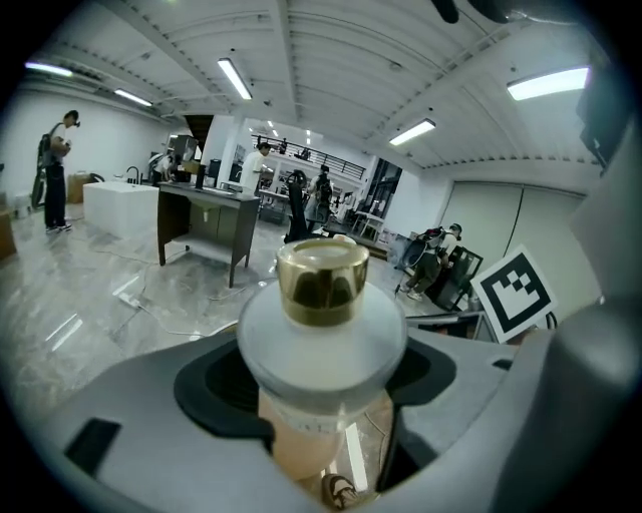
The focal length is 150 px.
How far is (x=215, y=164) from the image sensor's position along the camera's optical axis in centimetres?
331.8

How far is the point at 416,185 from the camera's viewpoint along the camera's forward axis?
400.7 cm

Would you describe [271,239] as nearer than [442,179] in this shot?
Yes

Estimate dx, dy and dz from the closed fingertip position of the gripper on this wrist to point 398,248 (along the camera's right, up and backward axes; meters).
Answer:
(2.012, 0.132, -3.523)

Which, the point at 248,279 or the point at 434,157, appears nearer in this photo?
the point at 248,279

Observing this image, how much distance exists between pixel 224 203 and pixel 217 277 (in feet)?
2.299

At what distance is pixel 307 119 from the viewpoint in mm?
3104

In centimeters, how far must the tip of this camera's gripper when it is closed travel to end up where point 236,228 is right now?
110.3

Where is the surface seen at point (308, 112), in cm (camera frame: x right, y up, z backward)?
(-27.5, 328.9, -280.3)

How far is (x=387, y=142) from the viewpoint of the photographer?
3.165m

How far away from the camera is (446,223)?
2953 millimetres

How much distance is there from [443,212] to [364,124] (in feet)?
9.284

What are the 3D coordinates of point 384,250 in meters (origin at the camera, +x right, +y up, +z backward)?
(1.897, 0.031, -4.246)

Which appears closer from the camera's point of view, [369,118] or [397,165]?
[369,118]

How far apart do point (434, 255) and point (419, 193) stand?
3.026 metres

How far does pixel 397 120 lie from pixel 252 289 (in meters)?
3.624

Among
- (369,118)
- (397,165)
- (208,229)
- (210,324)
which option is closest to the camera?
(210,324)

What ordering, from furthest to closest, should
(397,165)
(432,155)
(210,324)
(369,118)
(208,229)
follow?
(397,165), (432,155), (369,118), (208,229), (210,324)

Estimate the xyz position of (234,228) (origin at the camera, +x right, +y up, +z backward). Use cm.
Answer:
(-87.6, 23.6, -141.4)

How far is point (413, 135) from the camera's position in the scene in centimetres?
198.5

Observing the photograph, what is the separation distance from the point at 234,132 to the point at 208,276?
12.782 ft

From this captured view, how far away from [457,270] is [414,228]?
212.2 centimetres

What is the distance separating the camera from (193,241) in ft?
3.990

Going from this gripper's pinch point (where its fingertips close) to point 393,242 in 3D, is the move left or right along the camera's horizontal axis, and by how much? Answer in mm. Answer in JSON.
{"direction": "right", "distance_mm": 2010}

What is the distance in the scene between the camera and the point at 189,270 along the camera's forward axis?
114.9cm

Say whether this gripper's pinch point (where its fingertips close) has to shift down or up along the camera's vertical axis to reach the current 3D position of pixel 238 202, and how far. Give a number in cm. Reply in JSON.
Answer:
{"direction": "up", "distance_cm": 39.2}

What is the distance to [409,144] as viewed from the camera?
2837 millimetres
